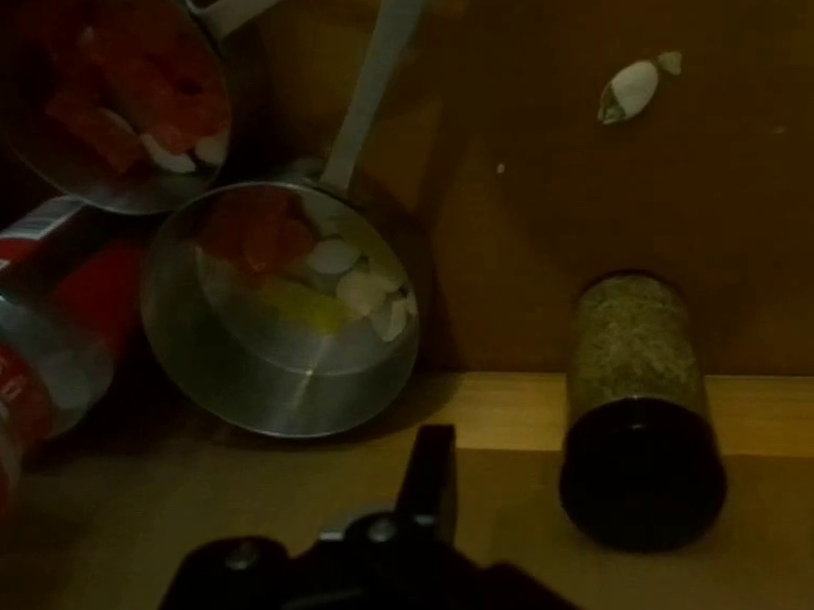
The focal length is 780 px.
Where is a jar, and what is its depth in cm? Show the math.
Location: (639, 401)
Edge pixels: (567, 412), (707, 412)
Size in pixels = 707 - 567 = 140 px
Physical size ≈ 4.1 cm
Distance = focal length · physical size / size in pixels = 780 · 4.1 / 140 = 22.8 cm
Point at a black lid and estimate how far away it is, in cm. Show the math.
Location: (642, 478)
Edge pixels: (564, 465), (726, 485)
Size in pixels = √((726 - 564)² + (485 - 465)²) = 163 px
Physical size ≈ 4.7 cm
Distance = focal length · physical size / size in pixels = 780 · 4.7 / 163 = 22.5 cm
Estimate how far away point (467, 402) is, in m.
0.29
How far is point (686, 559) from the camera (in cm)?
23.5
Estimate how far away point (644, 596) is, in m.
0.23
